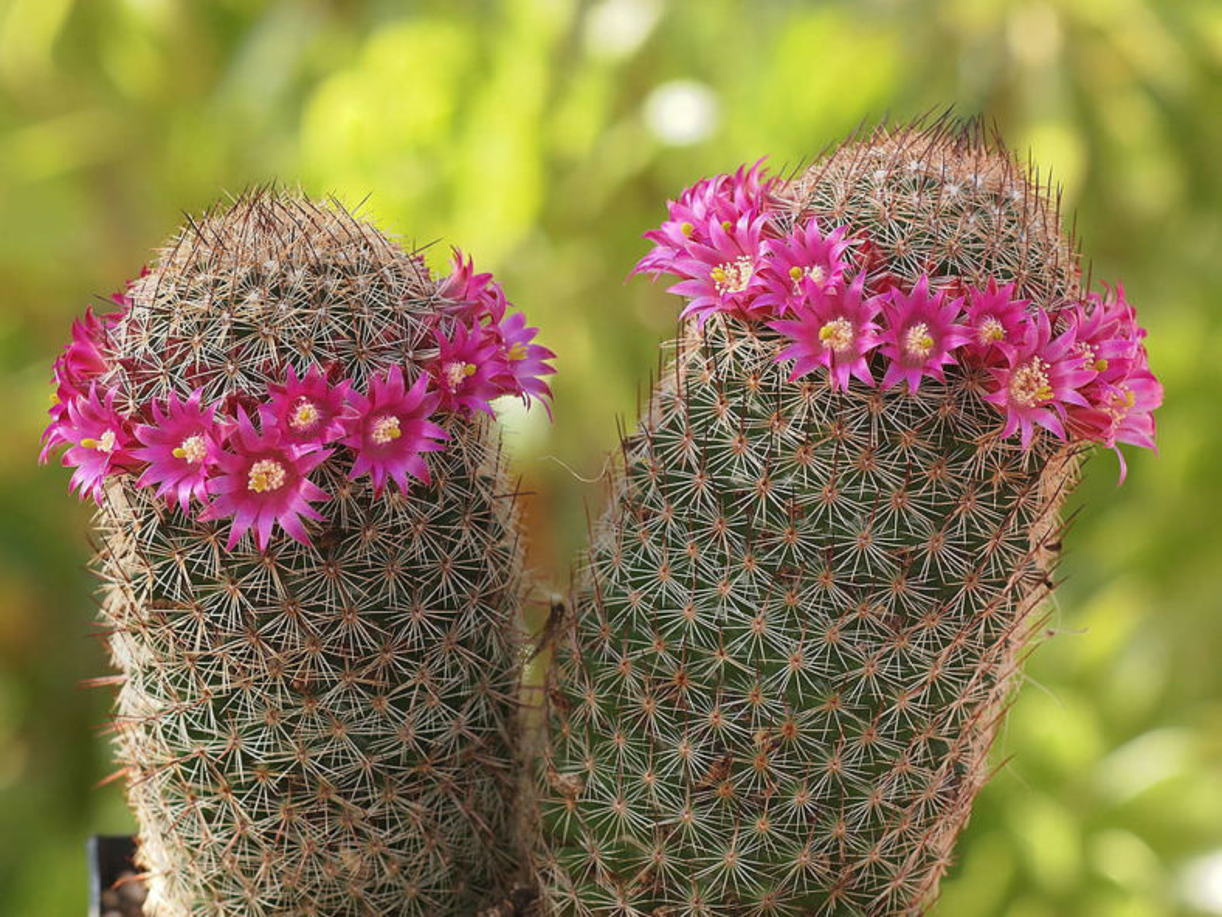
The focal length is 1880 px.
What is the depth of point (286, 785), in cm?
27.4
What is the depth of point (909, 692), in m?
0.258
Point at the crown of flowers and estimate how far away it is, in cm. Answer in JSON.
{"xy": [900, 320], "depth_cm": 25.2}
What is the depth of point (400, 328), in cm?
27.4
